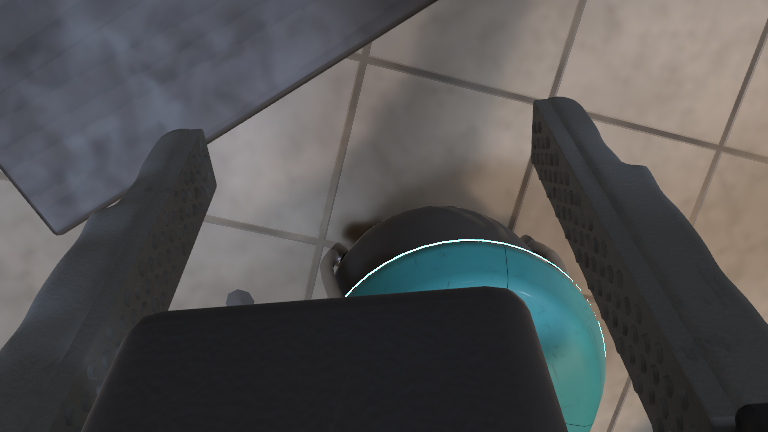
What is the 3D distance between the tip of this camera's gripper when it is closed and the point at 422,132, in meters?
0.92

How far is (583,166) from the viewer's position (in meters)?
0.13

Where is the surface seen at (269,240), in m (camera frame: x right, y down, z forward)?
(-0.191, 0.041, 1.106)

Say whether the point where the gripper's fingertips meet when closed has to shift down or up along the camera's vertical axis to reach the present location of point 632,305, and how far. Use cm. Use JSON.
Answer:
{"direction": "down", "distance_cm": 3.2}

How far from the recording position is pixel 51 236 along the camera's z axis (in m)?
1.07

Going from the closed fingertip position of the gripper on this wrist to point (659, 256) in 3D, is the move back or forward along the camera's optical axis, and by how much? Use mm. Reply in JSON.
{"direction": "back", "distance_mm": 64}

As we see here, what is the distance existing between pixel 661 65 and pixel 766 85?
0.19m

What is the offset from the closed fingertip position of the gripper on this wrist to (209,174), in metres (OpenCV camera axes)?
(-0.040, 0.008, -0.003)

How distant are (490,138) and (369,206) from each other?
0.747ft

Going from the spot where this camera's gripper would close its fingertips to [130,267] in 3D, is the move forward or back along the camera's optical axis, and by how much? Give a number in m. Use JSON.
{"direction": "back", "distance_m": 0.053}

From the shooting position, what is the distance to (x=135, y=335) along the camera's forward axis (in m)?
0.05

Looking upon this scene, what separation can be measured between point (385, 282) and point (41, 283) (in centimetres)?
66.5

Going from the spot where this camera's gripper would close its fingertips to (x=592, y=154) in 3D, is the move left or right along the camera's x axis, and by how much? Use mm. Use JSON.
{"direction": "right", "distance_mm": 46}

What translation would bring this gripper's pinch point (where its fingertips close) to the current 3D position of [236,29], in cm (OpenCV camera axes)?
(-7.2, -7.7, 17.2)

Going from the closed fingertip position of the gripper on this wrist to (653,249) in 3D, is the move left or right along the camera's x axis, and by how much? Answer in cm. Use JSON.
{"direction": "right", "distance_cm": 4.6}

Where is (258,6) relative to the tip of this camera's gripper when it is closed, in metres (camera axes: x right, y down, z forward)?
(-0.060, -0.088, 0.170)

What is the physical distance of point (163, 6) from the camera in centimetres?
33.4

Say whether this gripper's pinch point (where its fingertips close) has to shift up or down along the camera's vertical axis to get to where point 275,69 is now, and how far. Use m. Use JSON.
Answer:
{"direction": "up", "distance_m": 0.058}

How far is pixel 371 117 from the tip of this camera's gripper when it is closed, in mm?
903

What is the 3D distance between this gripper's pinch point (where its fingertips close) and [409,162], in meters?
0.92
